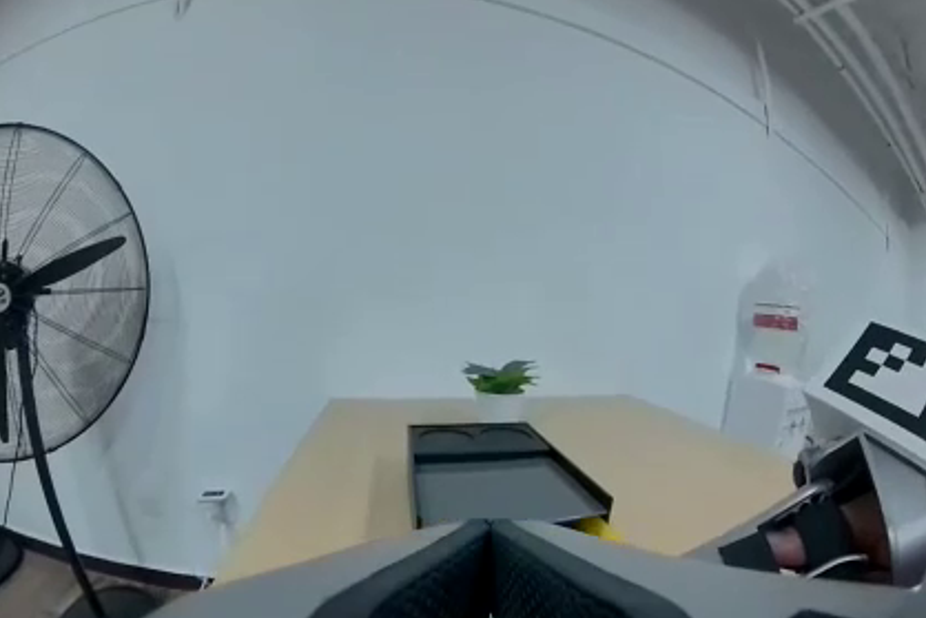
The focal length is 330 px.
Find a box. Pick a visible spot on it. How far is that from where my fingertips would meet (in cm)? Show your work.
Where the fingertips would meet: at (505, 511), depth ≈ 11.0 cm
Box: at (486, 470), depth ≈ 41.0 cm
Ahead = object depth - fingertip depth = 41.0 - 11.0 = 30.0 cm
Right of the fingertips ≈ -0.3 cm
Down from the fingertips ≈ 8.9 cm
Total distance = √(ahead² + right² + down²) = √(30.0² + (-0.3)² + 8.9²) = 31.3 cm
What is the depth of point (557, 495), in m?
0.35
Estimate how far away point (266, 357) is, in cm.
83.6
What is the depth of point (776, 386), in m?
1.09
